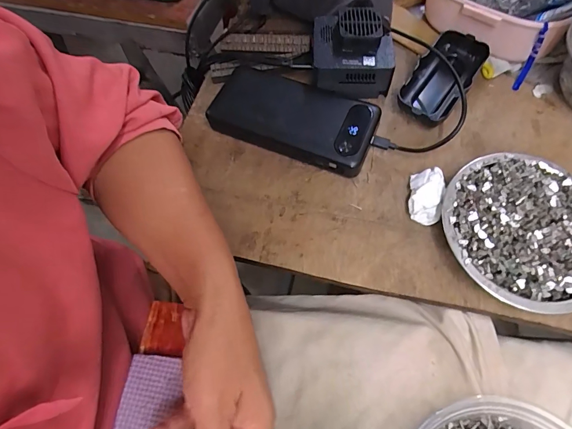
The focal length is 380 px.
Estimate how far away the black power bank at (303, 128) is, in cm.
35.3
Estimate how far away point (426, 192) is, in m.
0.304
